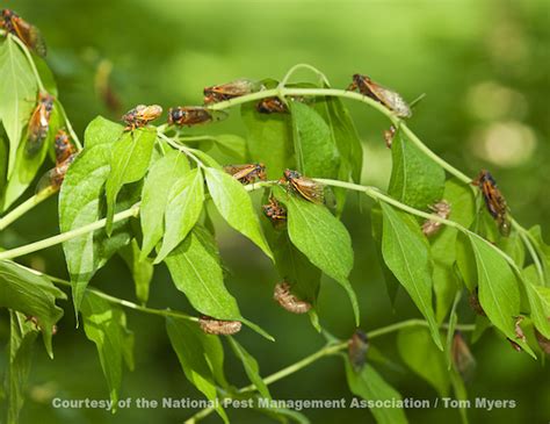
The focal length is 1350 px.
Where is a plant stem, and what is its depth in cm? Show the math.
Pixel: (326, 352)
Endpoints: (185, 422), (472, 324)
Size in pixels = √((472 − 185)² + (422 − 324)²) = 303 px
True size ≈ 18.8 cm
Distance from the camera = focal length × true size ÷ size in pixels = 1350 × 18.8 ÷ 303 = 83.8 cm
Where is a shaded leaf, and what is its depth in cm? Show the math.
Pixel: (410, 261)
Endpoints: (385, 203), (441, 349)
Size in pixels = √((441 − 385)² + (349 − 203)²) = 156 px
True size ≈ 7.7 cm
Distance from the camera = focal length × true size ÷ size in pixels = 1350 × 7.7 ÷ 156 = 66.6 cm
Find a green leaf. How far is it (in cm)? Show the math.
Pixel: (85, 214)
Endpoints: (76, 311), (91, 148)
Size in pixels = √((91 − 76)² + (311 − 148)²) = 164 px
True size ≈ 8.0 cm
Distance from the camera = focal length × true size ÷ size in pixels = 1350 × 8.0 ÷ 164 = 65.9 cm
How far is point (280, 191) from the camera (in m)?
0.648
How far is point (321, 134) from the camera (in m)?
0.717
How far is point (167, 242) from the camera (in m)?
0.614
